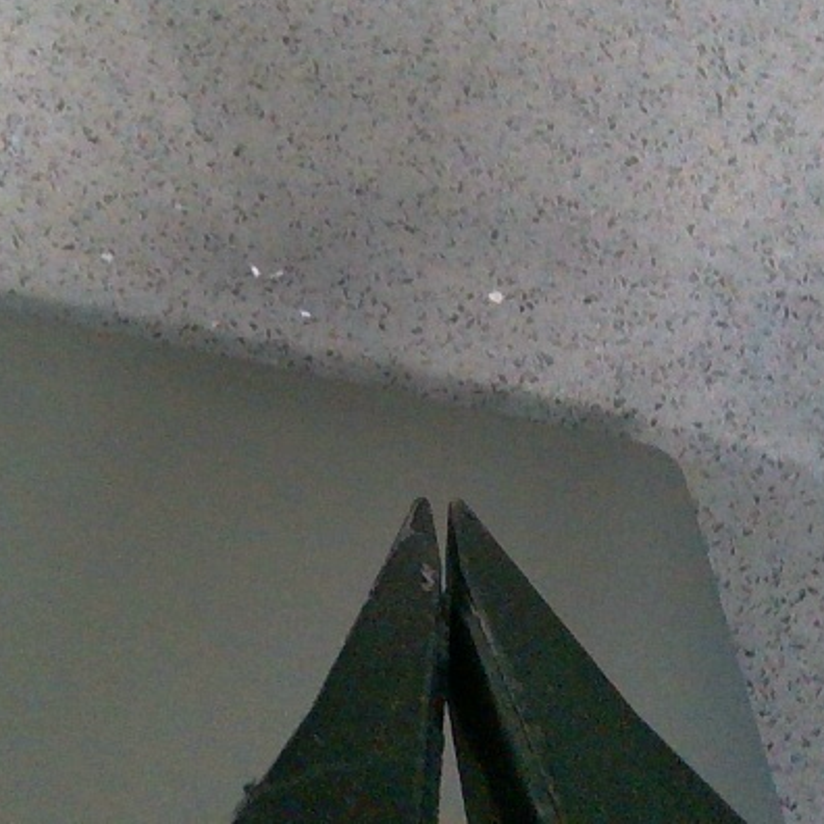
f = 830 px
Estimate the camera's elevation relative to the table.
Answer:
roughly 237 millimetres
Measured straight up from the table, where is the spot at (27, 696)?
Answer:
roughly 16 millimetres
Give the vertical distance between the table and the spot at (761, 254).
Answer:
roughly 0 millimetres
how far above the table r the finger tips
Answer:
roughly 134 millimetres
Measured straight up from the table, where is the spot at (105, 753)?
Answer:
roughly 16 millimetres
